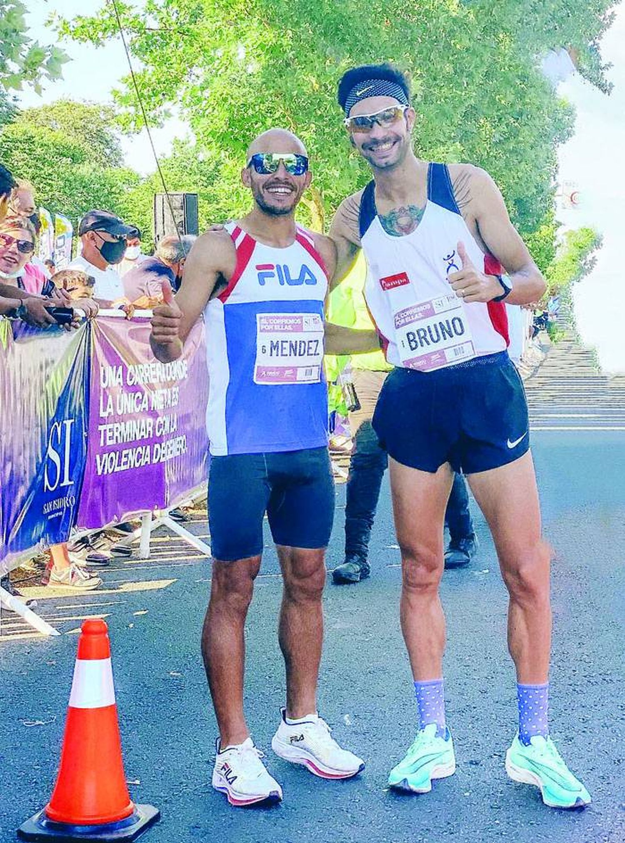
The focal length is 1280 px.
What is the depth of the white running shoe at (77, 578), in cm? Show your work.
Edge pixels: (49, 574), (101, 581)
Real span across the view ≈ 30.3 cm
Apparent span = √((101 - 49)² + (581 - 574)²) = 52 px
Depth = focal length · real span / apparent span = 1280 · 30.3 / 52 = 745.8 cm
